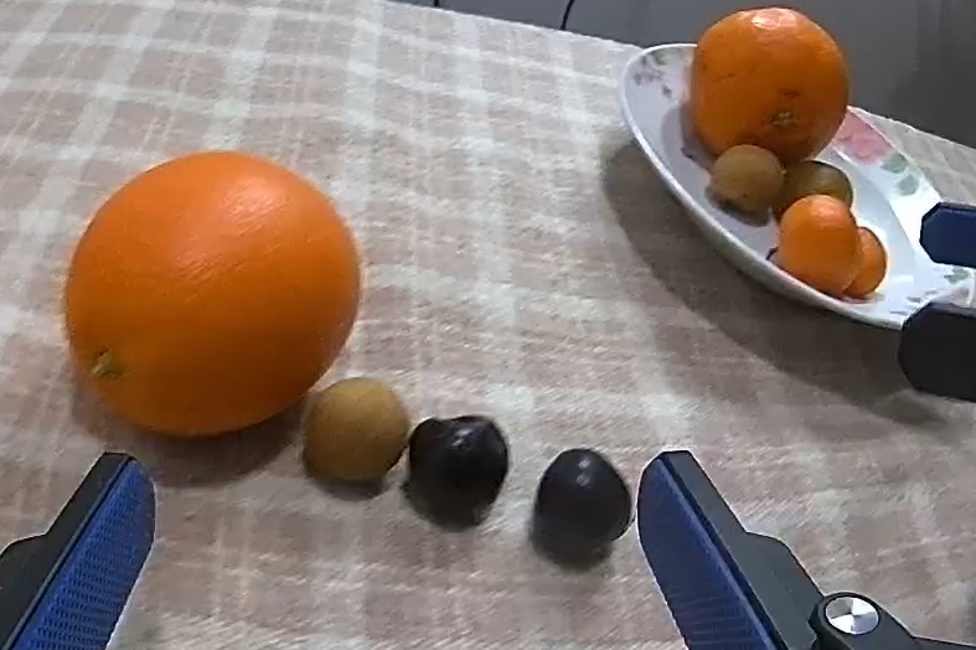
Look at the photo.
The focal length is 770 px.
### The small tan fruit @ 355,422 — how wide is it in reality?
24 mm

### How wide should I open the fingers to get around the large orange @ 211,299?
62 mm

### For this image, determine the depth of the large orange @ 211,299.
149 mm

